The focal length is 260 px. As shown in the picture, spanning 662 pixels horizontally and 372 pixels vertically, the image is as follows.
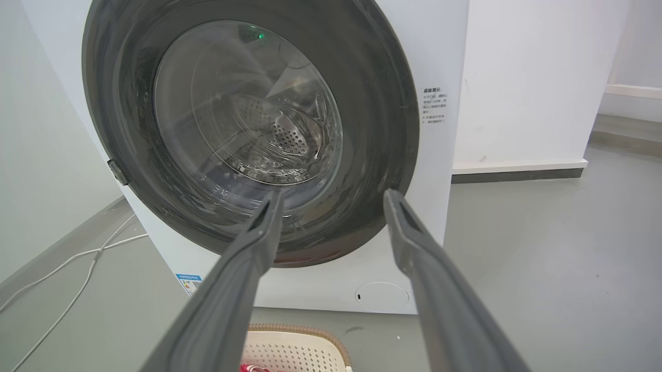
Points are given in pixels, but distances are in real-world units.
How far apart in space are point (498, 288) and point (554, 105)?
2.162ft

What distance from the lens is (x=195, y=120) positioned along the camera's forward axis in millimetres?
441

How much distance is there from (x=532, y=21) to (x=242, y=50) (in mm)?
864

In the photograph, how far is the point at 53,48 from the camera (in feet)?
1.24

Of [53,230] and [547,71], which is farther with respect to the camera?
[53,230]

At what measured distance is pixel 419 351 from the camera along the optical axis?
510 millimetres

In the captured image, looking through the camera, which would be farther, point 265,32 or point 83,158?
point 83,158

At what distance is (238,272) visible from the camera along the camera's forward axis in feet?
0.26

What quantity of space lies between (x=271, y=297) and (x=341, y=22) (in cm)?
58.7

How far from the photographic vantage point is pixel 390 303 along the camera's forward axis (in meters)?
0.56

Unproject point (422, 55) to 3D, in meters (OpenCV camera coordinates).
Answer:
(0.114, -0.154, 0.306)

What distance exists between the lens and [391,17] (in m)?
0.29

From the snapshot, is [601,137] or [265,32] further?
[601,137]

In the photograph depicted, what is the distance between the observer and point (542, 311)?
0.55 m

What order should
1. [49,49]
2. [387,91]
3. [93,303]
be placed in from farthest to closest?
[93,303] > [49,49] > [387,91]

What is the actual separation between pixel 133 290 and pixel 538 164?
149.0 cm

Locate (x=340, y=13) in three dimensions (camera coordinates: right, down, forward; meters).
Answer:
(0.013, -0.179, 0.268)

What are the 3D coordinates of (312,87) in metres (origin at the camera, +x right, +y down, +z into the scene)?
(-0.023, -0.139, 0.372)

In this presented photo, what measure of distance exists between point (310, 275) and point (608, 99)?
1.64m

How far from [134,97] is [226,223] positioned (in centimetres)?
24.8

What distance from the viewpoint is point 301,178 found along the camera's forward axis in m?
0.46

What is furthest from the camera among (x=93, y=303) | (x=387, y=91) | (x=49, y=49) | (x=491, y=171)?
(x=491, y=171)

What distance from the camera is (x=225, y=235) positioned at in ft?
1.55
